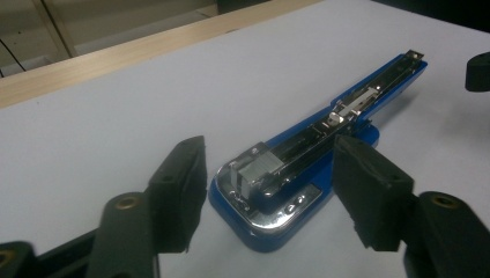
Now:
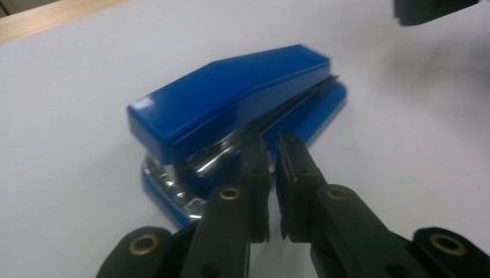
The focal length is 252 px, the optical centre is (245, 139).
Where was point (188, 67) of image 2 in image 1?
[242, 104]
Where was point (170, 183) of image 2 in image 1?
[238, 199]
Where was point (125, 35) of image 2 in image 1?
[188, 74]
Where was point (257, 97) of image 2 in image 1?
moved
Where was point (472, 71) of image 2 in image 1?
out of view
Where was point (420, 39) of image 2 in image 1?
[444, 90]
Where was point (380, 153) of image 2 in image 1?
hidden
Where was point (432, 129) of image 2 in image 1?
[457, 171]
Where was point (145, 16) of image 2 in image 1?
[203, 59]
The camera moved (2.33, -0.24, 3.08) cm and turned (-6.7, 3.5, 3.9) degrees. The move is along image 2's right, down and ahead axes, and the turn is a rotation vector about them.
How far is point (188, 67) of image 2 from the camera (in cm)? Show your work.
Same point in image 1: (242, 104)
Lens distortion: small
Corrected for the turn = (242, 104) rotated by (6.7, -3.5, -3.9) degrees = (223, 74)
Disparity in x = 223 - 188 = 35 px
Pixels from centre = 223 - 245 = -22 px
Depth = (focal length · move right - pixels from centre · move ahead) / disparity = (252 · 2.33 - (-22) · 3.08) / 35 = (587.16 - (-67.76)) / 35 = 654.92 / 35 = 18.7 cm
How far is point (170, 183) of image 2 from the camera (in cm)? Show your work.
Same point in image 1: (238, 199)
Lens distortion: small
Corrected for the turn = (238, 199) rotated by (6.7, -3.5, -3.9) degrees = (226, 170)
Disparity in x = 226 - 170 = 56 px
Pixels from centre = 226 - 245 = -19 px
Depth = (focal length · move right - pixels from centre · move ahead) / disparity = (252 · 2.33 - (-19) · 3.08) / 56 = (587.16 - (-58.52)) / 56 = 645.68 / 56 = 11.5 cm
